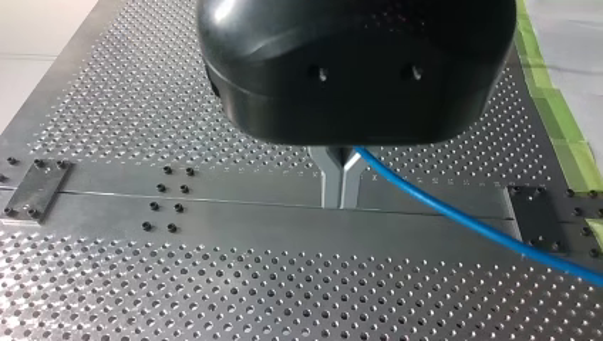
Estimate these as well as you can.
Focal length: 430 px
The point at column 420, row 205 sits 547 millimetres from the camera.
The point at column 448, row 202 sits 551 millimetres from the camera.
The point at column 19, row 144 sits 604 millimetres from the camera.
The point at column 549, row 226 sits 525 millimetres from the camera.
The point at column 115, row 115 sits 645 millimetres from the camera.
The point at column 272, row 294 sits 473 millimetres from the camera.
